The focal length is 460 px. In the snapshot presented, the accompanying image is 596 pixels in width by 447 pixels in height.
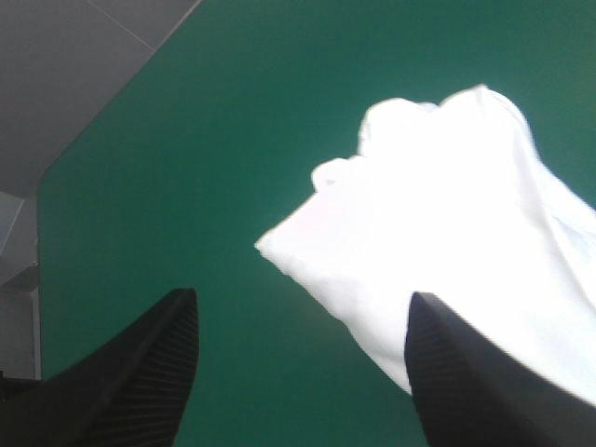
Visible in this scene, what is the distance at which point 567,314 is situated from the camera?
0.713 feet

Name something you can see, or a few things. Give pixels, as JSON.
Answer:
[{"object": "T-shirt", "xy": [447, 206]}]

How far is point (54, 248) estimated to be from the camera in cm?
55.4

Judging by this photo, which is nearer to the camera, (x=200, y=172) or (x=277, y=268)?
(x=277, y=268)

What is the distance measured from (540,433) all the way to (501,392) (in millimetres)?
12

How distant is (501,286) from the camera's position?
0.24 m

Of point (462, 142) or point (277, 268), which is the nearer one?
point (462, 142)

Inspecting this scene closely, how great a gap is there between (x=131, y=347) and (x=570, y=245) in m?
0.21

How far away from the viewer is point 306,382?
29.3 cm

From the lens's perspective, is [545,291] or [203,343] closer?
[545,291]

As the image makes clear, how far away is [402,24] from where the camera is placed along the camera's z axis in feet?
1.12

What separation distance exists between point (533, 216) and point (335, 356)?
0.14m

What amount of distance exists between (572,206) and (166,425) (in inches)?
8.61

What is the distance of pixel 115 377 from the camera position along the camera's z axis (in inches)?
3.05

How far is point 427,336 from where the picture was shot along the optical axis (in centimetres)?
10.3

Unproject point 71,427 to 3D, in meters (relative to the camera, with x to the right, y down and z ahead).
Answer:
(-0.030, 0.030, 0.062)

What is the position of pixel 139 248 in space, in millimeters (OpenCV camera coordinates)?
(-154, 45, 451)

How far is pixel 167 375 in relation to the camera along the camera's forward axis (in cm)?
9.8
